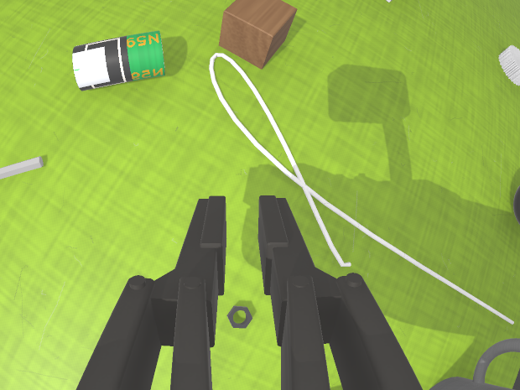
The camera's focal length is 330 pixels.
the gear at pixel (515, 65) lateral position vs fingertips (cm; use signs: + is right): 35
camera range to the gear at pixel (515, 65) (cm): 28
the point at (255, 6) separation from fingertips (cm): 16
